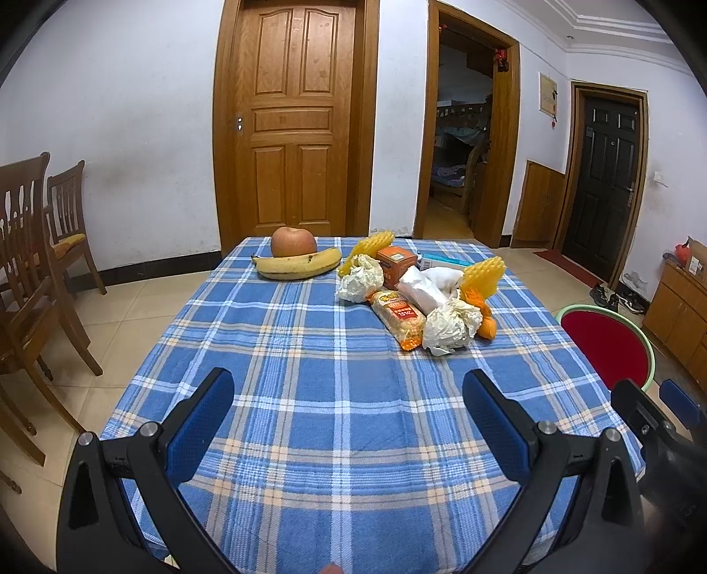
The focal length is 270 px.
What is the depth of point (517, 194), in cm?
204.2
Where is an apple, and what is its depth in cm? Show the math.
Position in the image: (293, 242)
Edge pixels: (271, 241), (316, 241)
Span in the image = 316 − 271 = 45 px
Physical span ≈ 7.2 cm
Depth = focal length × physical span / span in the image = 270 × 7.2 / 45 = 43.2 cm
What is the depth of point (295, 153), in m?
1.636
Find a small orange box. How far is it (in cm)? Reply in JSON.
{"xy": [395, 261], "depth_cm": 36.2}
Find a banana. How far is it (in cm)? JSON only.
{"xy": [298, 263], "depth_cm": 38.9}
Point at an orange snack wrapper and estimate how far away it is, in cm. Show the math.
Position in the image: (395, 318)
Edge pixels: (386, 327), (414, 307)
Span in the image = √((414 − 386)² + (327 − 307)²) = 34 px
Physical span ≈ 4.1 cm
Depth = focal length × physical span / span in the image = 270 × 4.1 / 34 = 32.6 cm
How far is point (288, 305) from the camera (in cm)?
34.6
